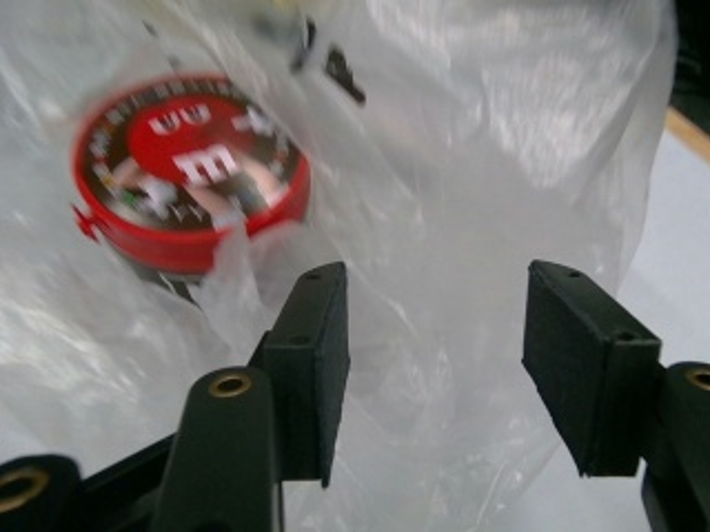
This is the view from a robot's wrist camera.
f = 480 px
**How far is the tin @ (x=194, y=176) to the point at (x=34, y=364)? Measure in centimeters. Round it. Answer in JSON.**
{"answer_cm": 10}

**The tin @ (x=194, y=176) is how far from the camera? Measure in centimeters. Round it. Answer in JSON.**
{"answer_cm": 13}

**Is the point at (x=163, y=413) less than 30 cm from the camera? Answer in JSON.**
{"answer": true}

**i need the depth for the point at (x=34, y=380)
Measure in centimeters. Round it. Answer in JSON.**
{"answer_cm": 18}

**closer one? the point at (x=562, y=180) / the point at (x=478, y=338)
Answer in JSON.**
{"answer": "point at (x=478, y=338)"}

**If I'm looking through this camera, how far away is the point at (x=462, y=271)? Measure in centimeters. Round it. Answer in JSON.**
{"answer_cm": 22}

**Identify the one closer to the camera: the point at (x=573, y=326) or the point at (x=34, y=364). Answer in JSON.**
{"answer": "point at (x=573, y=326)"}

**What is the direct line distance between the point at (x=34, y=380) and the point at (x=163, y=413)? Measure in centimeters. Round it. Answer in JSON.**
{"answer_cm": 5}

